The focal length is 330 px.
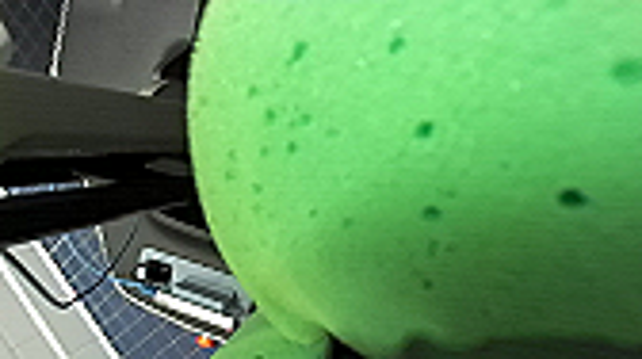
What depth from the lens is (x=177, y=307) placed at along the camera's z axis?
40.3 cm

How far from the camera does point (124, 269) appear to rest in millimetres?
452

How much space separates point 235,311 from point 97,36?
1.329 feet

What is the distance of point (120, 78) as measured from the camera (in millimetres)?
437

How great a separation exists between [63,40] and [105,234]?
10.94 inches

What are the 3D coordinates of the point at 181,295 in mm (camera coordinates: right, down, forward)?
(-159, 138, 405)

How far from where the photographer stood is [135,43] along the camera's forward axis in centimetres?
43.0

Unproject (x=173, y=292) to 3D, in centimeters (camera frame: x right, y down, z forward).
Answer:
(-17.0, 13.5, 41.0)

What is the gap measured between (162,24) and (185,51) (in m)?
0.05

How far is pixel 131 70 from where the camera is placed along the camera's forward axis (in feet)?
1.42

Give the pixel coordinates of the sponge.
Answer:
(410,166)

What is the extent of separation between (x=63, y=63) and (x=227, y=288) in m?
0.39

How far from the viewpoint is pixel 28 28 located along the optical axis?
896 mm

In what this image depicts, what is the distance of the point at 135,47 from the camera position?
43.0 centimetres

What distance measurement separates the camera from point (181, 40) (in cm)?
41.2
